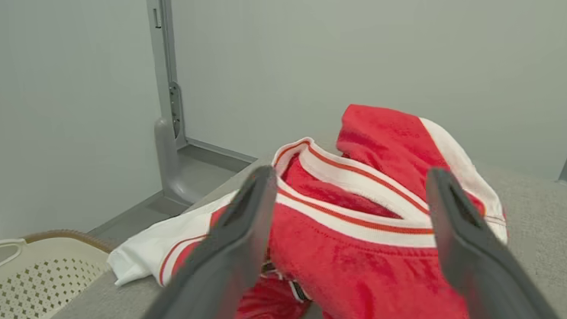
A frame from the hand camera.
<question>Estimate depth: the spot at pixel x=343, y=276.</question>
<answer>around 196 millimetres</answer>
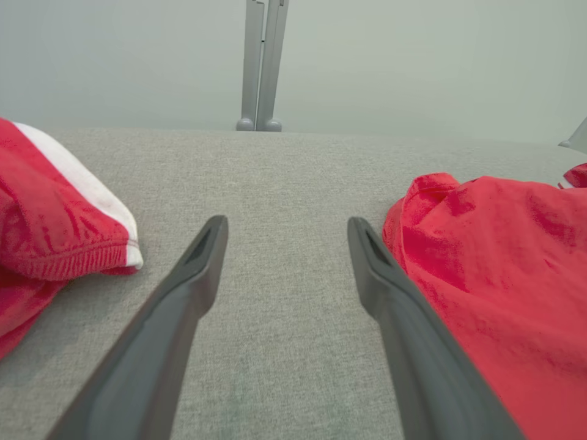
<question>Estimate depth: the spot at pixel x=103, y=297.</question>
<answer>around 184 millimetres</answer>
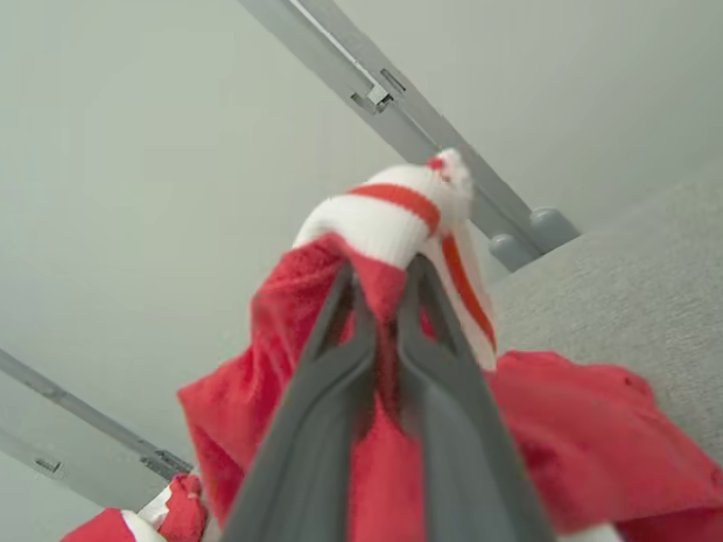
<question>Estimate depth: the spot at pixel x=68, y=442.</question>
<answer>around 1202 millimetres</answer>
